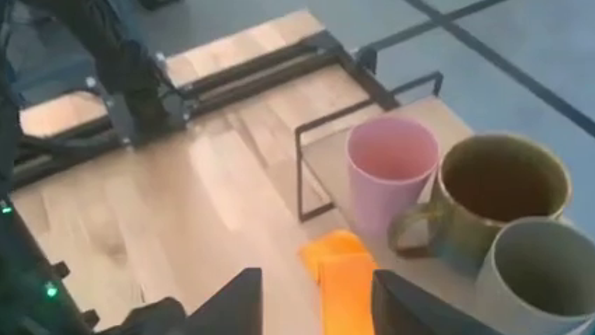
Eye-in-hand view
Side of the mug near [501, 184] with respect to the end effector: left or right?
Right.

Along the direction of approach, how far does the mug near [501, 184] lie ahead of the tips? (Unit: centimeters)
30.9 centimeters.

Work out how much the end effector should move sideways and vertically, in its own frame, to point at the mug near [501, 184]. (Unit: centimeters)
Right: 19.1 centimeters, down: 6.3 centimeters.

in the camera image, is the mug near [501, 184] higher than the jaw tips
Yes.

